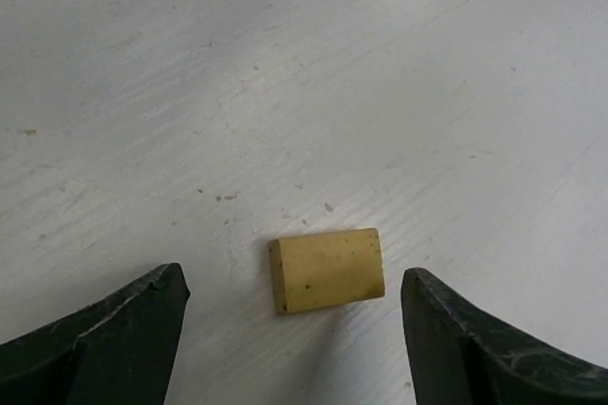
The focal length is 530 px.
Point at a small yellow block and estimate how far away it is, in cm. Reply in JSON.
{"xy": [326, 270], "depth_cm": 15.6}
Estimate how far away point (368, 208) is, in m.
0.176
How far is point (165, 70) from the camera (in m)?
0.156
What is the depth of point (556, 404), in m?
0.055
